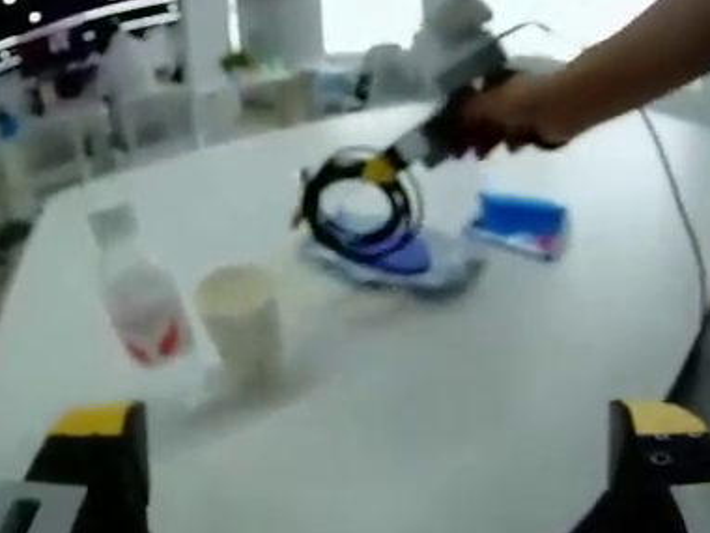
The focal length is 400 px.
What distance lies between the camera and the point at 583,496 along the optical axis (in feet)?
0.652

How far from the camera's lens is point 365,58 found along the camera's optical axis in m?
2.745

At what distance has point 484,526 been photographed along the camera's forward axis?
0.651 ft

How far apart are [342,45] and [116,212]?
4.461 metres

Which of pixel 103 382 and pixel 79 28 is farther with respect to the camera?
pixel 79 28

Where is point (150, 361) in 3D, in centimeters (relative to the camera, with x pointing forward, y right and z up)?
(25.6, -14.9, -7.1)

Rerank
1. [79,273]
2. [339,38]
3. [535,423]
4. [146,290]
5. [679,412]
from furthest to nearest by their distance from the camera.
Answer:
[339,38] > [79,273] > [535,423] > [146,290] > [679,412]

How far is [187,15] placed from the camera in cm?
432.6

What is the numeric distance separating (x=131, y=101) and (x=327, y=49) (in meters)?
2.937

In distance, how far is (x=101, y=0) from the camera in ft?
12.359

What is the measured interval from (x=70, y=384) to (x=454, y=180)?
662 mm

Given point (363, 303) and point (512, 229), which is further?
point (512, 229)

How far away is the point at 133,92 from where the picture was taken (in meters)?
2.046

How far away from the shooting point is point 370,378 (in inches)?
12.59

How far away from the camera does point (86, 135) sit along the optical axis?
192.0 cm

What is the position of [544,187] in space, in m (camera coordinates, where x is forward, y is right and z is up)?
(0.637, 0.335, 0.136)

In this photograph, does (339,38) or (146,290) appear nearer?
(146,290)

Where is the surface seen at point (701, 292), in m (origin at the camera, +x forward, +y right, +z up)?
(0.344, 0.417, -0.041)

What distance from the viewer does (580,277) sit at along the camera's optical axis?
406mm

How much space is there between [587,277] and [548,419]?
0.215m

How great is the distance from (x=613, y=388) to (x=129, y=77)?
2730 millimetres

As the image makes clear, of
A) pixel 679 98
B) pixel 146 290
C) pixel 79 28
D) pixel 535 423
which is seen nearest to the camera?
pixel 146 290

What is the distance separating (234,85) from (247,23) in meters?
3.257
